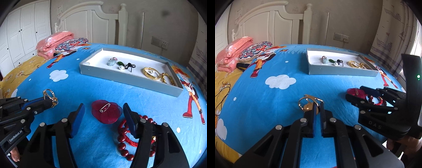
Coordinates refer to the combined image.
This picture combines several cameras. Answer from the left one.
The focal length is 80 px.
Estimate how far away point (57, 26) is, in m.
1.135
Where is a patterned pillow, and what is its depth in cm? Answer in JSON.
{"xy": [72, 44], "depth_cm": 62.7}
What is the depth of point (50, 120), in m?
0.119
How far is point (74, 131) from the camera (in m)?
0.068
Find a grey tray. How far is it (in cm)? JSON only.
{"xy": [129, 80], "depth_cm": 18.0}
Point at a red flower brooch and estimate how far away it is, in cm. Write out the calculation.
Position in the image: (107, 113)
Endpoints: (91, 108), (120, 115)
Span in pixels = √((120 - 91)² + (115 - 108)²) = 30 px
Real span ≈ 4.5 cm
Depth = focal length × real span / span in pixels = 80 × 4.5 / 30 = 12.0 cm
